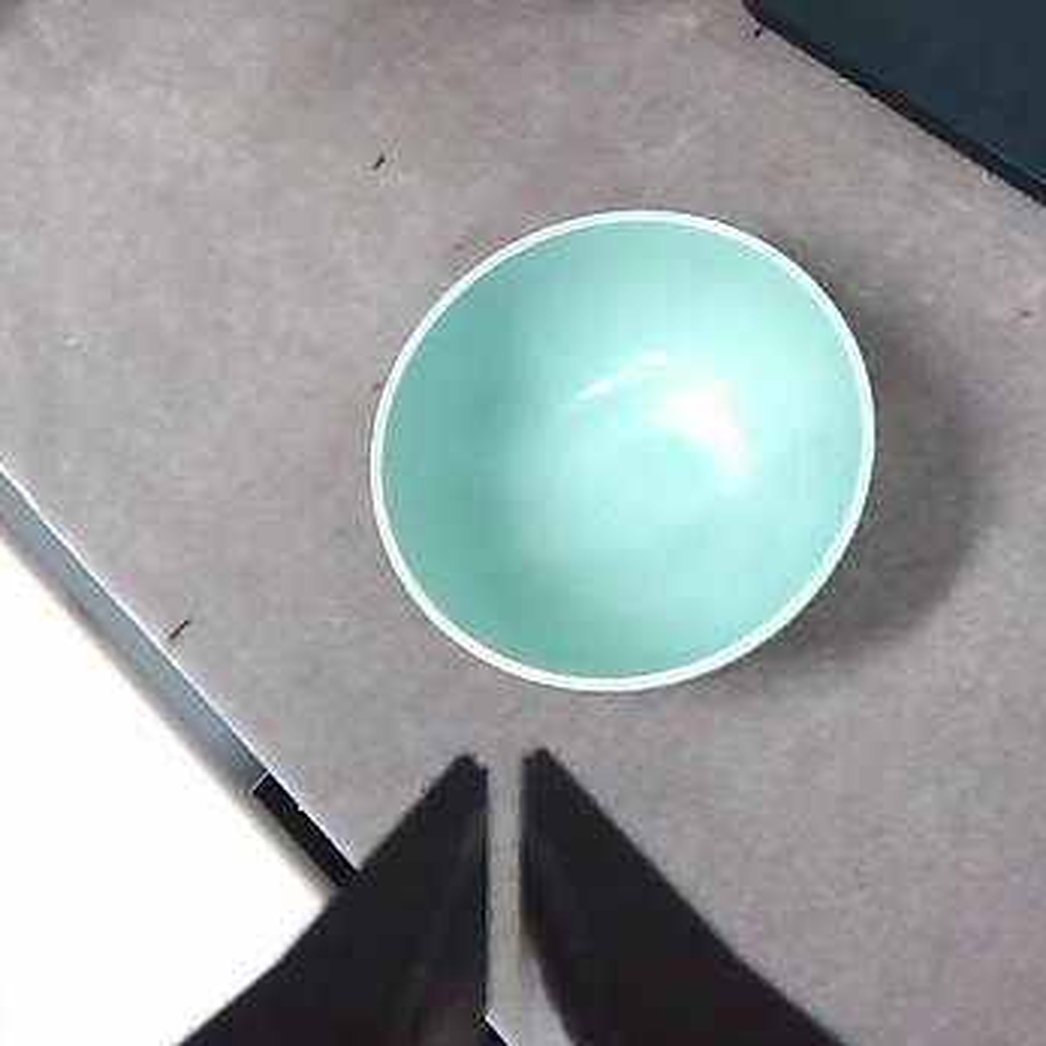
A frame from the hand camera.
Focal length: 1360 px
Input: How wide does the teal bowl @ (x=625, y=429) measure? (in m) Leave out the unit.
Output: 0.126
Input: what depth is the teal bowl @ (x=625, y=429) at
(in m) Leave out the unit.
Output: 0.378
